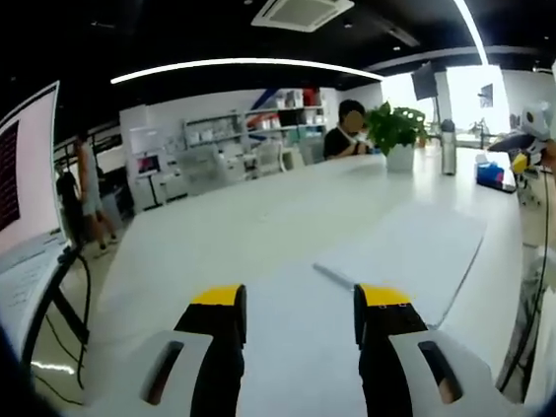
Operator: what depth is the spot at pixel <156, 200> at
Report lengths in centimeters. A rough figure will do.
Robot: 277cm
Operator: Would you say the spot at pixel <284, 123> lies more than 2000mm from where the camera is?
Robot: yes
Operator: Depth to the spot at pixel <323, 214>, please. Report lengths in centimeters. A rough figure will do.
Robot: 54cm
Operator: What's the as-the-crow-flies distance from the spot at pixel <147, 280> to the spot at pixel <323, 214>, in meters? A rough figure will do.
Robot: 0.45m
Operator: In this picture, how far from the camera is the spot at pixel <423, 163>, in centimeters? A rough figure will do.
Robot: 94cm
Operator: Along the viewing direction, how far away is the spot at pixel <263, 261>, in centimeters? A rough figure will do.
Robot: 38cm
